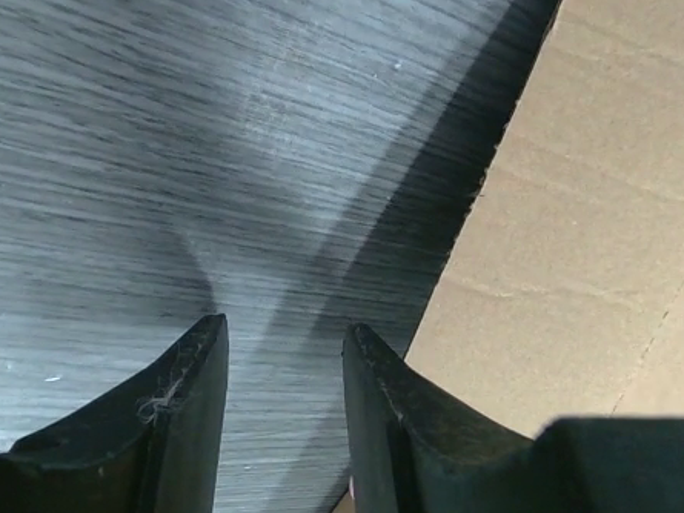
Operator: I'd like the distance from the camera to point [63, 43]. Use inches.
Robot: approx. 4.0 inches
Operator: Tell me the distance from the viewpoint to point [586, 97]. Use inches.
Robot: approx. 5.6 inches
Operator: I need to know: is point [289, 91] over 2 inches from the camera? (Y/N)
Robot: Y
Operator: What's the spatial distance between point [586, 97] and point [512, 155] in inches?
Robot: approx. 0.8 inches
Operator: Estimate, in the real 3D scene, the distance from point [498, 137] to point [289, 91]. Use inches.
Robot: approx. 2.3 inches
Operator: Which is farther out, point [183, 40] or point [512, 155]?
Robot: point [512, 155]
